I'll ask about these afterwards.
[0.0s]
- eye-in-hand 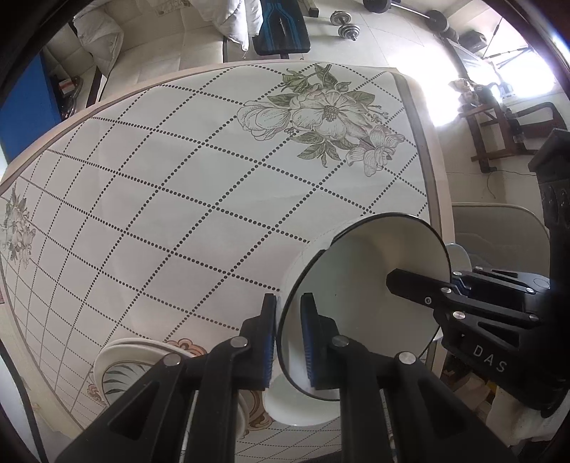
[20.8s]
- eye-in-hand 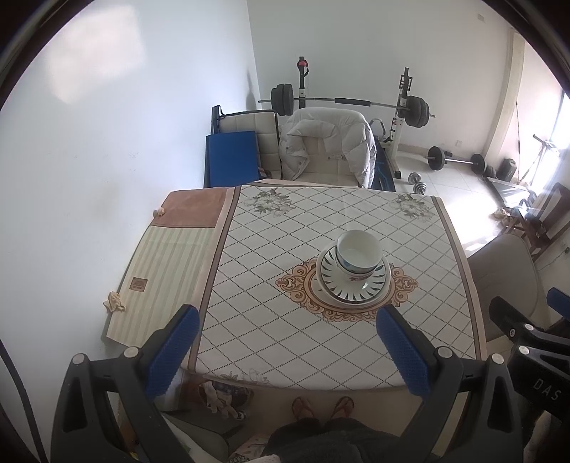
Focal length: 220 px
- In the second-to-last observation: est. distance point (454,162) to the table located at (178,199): 164.3 cm
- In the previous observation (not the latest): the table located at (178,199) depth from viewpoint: 19.8 cm
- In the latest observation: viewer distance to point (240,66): 139.9 cm
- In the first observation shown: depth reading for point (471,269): 19.2 cm
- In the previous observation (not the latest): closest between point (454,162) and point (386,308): Point (386,308)
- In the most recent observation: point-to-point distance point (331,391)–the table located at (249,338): 24.5 cm
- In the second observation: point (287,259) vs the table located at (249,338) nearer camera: The table located at (249,338)
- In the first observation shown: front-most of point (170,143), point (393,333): Point (393,333)
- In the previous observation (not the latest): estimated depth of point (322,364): 7.0 cm
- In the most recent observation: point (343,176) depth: 132.0 cm
